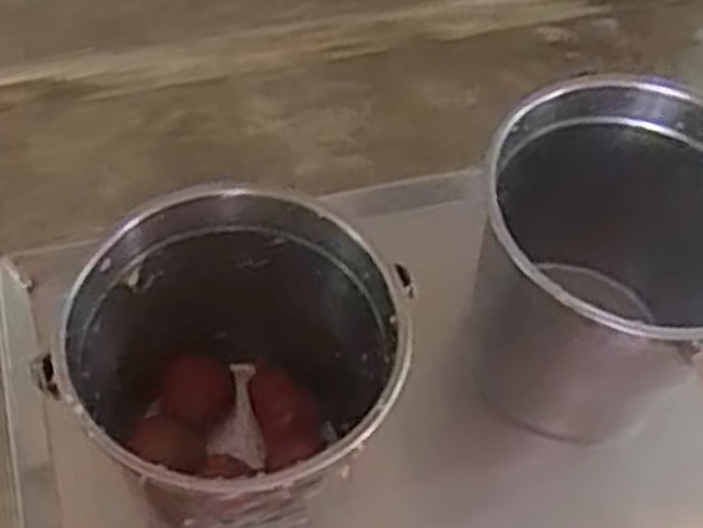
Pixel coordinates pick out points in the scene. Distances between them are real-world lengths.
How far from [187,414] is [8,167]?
1171 mm

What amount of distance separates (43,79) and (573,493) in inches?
52.88

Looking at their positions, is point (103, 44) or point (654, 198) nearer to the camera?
point (654, 198)

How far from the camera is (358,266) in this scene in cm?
42.5

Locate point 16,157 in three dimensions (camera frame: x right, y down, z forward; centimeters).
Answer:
(-52.1, -16.6, 153.7)

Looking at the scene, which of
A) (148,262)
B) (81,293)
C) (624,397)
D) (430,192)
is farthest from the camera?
(430,192)

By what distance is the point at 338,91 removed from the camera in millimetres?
1696

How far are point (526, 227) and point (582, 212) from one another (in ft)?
0.089

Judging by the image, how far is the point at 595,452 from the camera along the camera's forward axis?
20.49 inches

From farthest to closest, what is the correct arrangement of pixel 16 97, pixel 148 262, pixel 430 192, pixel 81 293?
pixel 16 97, pixel 430 192, pixel 148 262, pixel 81 293

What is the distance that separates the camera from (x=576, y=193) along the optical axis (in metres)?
0.506

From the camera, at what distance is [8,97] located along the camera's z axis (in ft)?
5.301

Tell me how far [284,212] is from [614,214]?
0.174m

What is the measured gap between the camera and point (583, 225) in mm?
510

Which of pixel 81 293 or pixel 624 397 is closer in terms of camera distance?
pixel 81 293

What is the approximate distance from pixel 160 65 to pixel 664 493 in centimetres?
134.4

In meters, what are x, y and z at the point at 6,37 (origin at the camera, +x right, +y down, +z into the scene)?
(-0.580, -0.382, 1.655)

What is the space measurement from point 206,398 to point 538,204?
18.8cm

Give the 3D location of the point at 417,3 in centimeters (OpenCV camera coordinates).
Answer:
(11.5, -45.8, 179.9)

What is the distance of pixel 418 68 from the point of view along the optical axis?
1756 mm

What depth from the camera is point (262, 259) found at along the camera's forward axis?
45.8 centimetres

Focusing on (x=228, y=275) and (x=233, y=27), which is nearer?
(x=228, y=275)

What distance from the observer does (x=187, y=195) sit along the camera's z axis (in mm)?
422
